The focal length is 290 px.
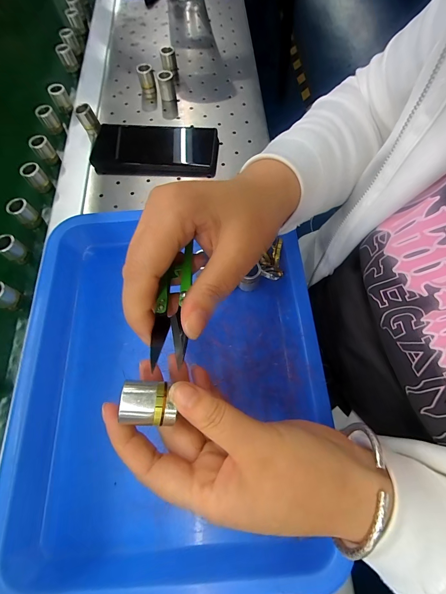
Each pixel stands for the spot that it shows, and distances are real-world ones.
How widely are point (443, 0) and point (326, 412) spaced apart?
0.291 metres

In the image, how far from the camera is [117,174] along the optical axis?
1.262 ft

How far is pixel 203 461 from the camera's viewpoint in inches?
6.18

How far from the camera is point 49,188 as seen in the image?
14.80 inches

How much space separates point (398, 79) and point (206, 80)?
12.64 inches

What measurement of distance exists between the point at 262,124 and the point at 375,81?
171mm

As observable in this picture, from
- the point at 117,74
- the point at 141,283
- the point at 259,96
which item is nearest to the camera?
the point at 141,283

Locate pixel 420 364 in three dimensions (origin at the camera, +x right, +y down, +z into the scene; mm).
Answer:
(125, 43, 180)

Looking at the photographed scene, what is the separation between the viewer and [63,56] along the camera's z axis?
46.0cm

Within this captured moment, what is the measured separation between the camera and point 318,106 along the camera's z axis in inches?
10.47

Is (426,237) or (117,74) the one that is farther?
(117,74)

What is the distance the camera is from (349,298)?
27.3 cm

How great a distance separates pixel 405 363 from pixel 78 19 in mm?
754

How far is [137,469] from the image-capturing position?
0.147m

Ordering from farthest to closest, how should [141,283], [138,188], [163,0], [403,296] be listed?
[163,0] > [138,188] > [403,296] > [141,283]

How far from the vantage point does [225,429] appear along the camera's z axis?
0.141 meters

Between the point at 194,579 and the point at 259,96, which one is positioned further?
the point at 259,96

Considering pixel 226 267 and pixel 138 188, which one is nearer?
pixel 226 267

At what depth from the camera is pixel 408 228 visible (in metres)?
0.186

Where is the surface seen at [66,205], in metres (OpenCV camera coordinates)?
(-0.218, -0.128, 0.399)

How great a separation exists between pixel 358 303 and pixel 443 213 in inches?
4.26

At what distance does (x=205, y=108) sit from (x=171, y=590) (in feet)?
1.723

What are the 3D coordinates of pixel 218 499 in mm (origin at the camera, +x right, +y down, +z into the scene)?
(-2, 99, 139)
